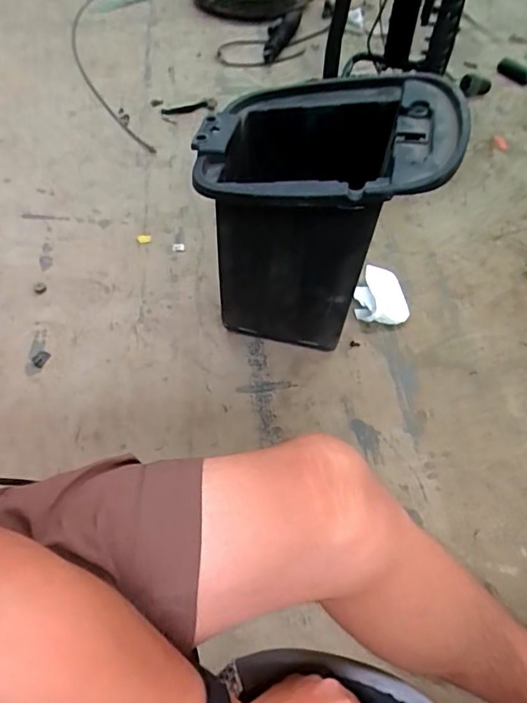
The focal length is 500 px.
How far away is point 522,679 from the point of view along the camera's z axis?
43.1cm

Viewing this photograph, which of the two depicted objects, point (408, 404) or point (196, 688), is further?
point (408, 404)

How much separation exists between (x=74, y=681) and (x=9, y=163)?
1.053 meters

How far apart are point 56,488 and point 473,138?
1.202 m

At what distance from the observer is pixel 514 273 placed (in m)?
0.927

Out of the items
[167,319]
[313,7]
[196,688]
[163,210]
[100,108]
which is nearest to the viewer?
[196,688]

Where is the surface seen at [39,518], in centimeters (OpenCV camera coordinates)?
(-14.8, 11.0, 33.2)

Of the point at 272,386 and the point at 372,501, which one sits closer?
the point at 372,501

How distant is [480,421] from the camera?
29.49 inches

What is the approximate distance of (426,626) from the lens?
407 mm

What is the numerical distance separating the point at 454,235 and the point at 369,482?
751mm

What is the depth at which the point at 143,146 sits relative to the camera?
1110 millimetres

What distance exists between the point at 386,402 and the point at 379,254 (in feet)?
1.052

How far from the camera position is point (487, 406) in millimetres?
766

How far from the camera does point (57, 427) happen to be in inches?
29.23

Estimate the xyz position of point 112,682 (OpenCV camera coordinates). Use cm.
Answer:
(-8.1, 17.8, 27.0)

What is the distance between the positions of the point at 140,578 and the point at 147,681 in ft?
0.191

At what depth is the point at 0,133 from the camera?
41.89 inches

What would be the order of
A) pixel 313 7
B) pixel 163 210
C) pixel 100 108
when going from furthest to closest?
pixel 313 7, pixel 100 108, pixel 163 210

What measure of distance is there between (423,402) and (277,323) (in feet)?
0.820

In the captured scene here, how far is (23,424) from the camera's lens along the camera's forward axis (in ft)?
2.453

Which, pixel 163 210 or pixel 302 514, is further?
pixel 163 210

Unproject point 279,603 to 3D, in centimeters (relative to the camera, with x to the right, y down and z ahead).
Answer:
(1.2, 18.5, 37.0)
